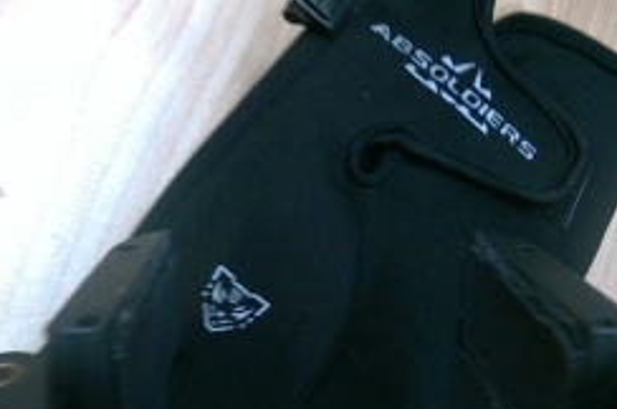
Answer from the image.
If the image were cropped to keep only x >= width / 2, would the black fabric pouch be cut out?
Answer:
No
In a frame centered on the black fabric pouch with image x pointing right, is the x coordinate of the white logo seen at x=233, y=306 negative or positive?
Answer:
Negative
